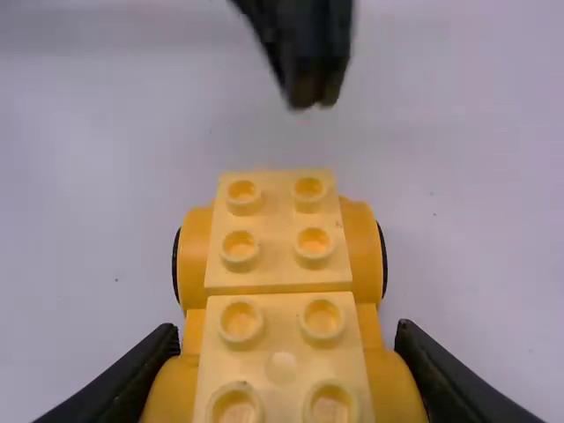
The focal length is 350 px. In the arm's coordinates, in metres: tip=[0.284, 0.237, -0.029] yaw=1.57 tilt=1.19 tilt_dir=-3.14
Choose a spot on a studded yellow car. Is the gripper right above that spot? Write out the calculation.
Studded yellow car: at (273, 238)
Where the gripper would land: (285, 342)
Error right in the image ≈ -0.002 m
Error up in the image ≈ 0.013 m
Image right, in the arm's axes = (cos(yaw), sin(yaw)) = (cos(1.57), sin(1.57)) = (0.001, 1.000)
Image up, in the arm's axes = (-sin(yaw), cos(yaw)) = (-1.000, 0.001)
Move = error right × image right + error up × image up = -0.002 × (0.001, 1.000) + 0.013 × (-1.000, 0.001) = (-0.013, -0.002) m
Goal = tip + move = (0.284, 0.237) + (-0.013, -0.002) = (0.271, 0.235) m
Distance to move = √((-0.013)² + (-0.002)²) = 0.013 m
Lined up (within 0.02 m)? 0.013 < 0.02, so yes
